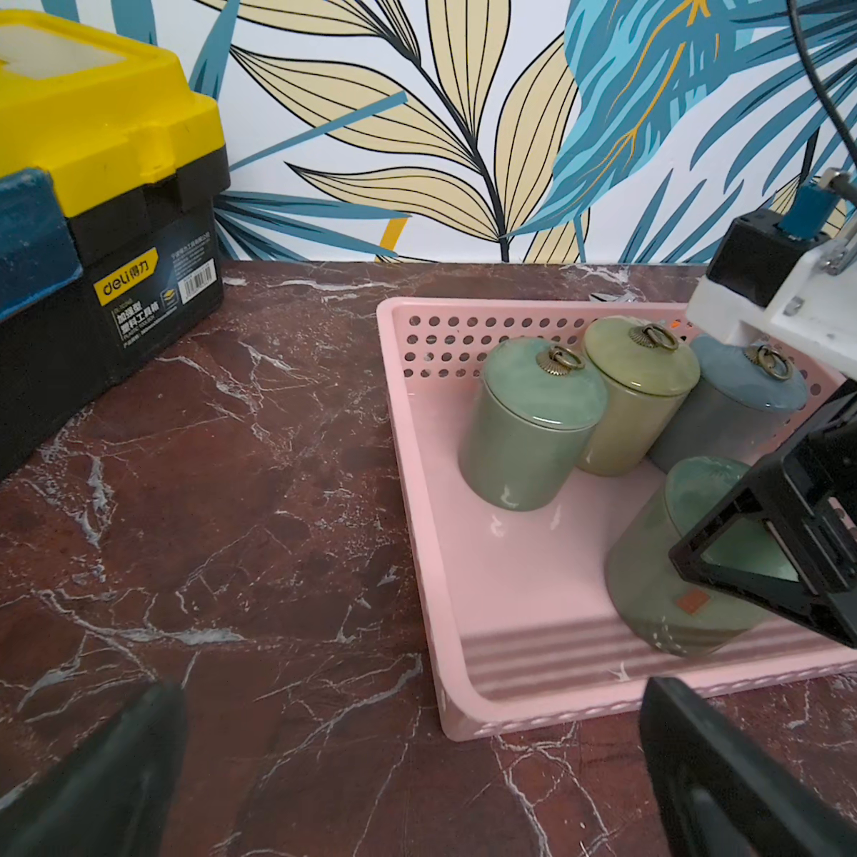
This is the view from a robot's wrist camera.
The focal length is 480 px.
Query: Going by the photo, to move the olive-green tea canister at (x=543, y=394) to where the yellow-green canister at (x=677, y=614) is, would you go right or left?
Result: right
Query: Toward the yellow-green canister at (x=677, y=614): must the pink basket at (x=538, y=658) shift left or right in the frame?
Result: right
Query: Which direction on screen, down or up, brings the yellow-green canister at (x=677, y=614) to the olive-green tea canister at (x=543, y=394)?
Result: up
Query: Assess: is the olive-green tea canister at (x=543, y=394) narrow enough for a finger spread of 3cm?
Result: No
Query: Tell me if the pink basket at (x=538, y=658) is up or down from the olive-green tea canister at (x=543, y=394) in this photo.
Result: down
